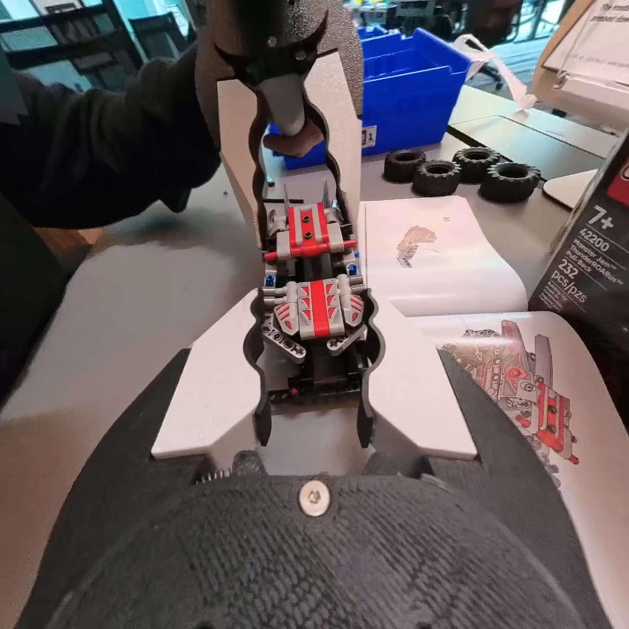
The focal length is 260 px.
Could you tell me how far apart the spot at pixel (549, 320) and the spot at pixel (346, 458) really are (m)? -> 0.157 m
Depth estimate for the spot at pixel (346, 458), please. (Unit: m) -> 0.162 m
Estimate how far from the lens the spot at pixel (549, 320) is. (Unit: m) -> 0.170 m
